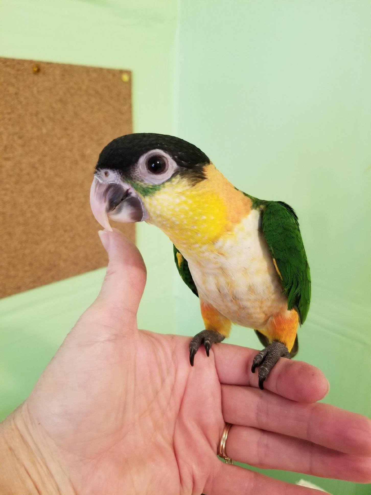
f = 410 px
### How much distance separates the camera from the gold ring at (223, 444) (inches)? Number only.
8.2

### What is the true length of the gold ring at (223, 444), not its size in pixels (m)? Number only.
0.020

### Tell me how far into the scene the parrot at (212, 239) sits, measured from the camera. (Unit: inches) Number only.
6.7

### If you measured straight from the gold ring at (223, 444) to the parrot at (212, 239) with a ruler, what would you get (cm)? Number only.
11.0

